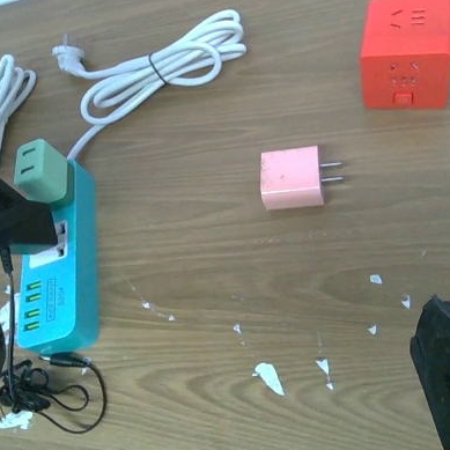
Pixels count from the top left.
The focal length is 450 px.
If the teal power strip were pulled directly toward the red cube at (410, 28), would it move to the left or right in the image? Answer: right
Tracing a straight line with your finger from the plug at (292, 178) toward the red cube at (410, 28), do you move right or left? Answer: right
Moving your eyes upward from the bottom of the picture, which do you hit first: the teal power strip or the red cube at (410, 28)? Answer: the teal power strip
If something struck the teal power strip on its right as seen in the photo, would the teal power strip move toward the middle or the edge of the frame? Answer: the edge
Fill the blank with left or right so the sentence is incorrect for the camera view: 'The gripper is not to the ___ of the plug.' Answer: left
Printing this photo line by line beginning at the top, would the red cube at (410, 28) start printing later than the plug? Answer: no
